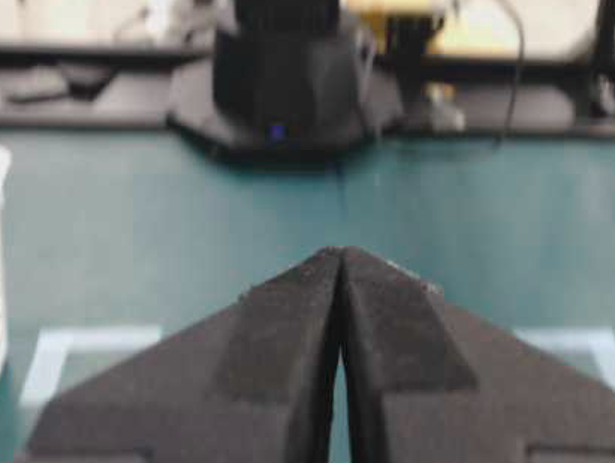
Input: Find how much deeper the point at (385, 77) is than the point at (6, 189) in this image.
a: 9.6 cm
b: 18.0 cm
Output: b
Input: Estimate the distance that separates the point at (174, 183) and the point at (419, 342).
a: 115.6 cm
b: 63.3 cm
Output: b
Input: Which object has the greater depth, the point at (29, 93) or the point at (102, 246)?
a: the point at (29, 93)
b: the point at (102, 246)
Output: a
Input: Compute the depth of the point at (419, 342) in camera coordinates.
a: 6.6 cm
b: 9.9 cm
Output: b
